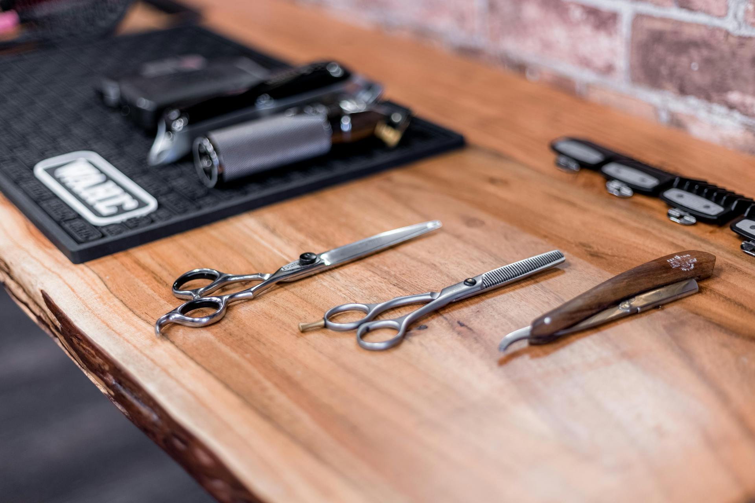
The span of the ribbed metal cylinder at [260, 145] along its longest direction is 0.091 metres.
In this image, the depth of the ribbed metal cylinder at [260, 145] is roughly 0.773 metres.
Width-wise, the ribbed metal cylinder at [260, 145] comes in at 0.033 metres.
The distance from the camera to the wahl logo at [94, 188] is 0.769 metres.
